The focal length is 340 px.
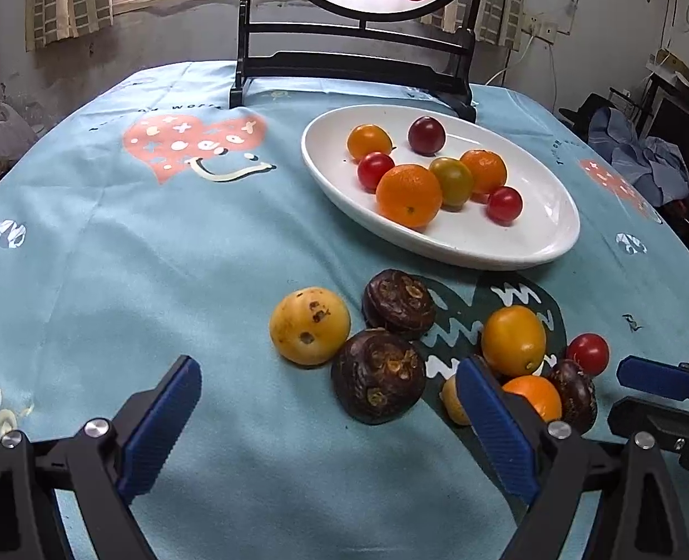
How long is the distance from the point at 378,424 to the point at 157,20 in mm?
1212

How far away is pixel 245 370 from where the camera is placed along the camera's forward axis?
0.158 m

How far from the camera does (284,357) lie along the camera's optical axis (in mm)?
166

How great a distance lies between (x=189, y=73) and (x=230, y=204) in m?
0.439

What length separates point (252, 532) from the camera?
10.6 cm

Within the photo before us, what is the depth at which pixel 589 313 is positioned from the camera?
215 millimetres

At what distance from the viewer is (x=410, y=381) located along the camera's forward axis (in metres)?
0.147

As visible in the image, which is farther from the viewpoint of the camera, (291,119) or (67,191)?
(291,119)

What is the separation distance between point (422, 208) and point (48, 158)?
0.371 meters

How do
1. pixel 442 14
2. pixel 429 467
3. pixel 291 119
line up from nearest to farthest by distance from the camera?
pixel 429 467 < pixel 291 119 < pixel 442 14

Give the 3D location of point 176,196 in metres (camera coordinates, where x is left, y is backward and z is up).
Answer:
(0.130, -0.236, 0.064)

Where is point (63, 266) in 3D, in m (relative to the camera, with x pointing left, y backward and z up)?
(0.187, -0.172, 0.006)

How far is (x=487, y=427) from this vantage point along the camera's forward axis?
0.088 metres

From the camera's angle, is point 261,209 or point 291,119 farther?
point 291,119

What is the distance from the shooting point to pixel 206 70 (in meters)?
0.501

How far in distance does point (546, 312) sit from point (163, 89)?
1.857 ft

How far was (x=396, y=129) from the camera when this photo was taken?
35.2 cm

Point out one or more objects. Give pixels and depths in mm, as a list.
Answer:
- black stand [355,72]: 444 mm
- red cherry tomato [587,354]: 168 mm
- yellow tomato [514,340]: 158 mm
- white oval plate [439,251]: 196 mm
- spotted yellow fruit [309,326]: 150 mm
